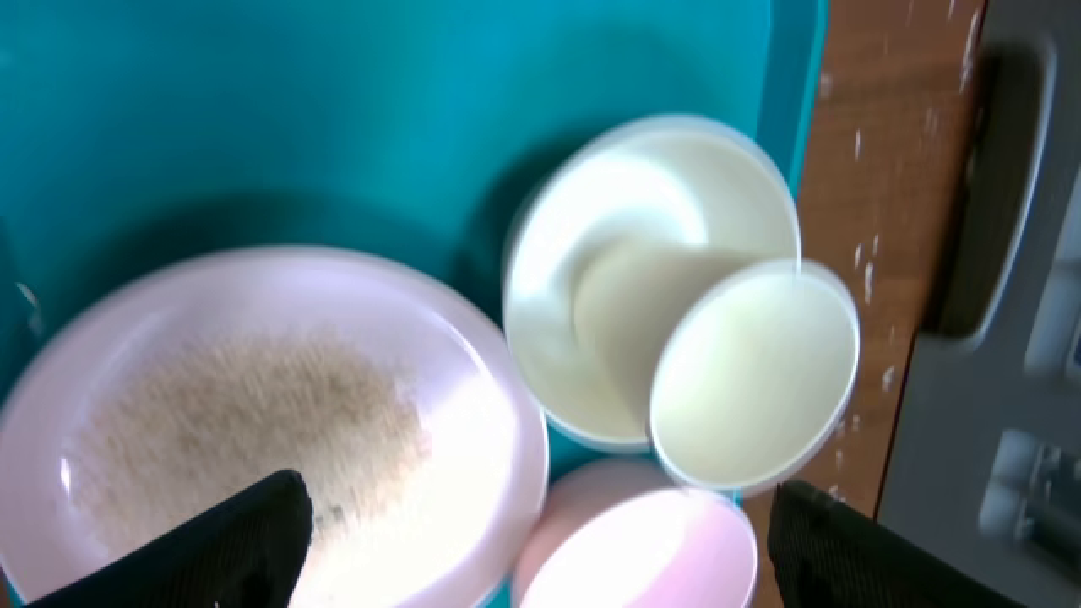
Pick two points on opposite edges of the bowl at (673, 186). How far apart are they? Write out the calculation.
True size ≈ 11.3 cm
Edge pixels: (532, 394), (739, 134)
Size in the image = √((739 - 532)² + (394 - 134)²) = 332 px
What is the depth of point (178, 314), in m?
0.180
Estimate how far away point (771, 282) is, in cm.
15.8
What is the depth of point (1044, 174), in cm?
25.4
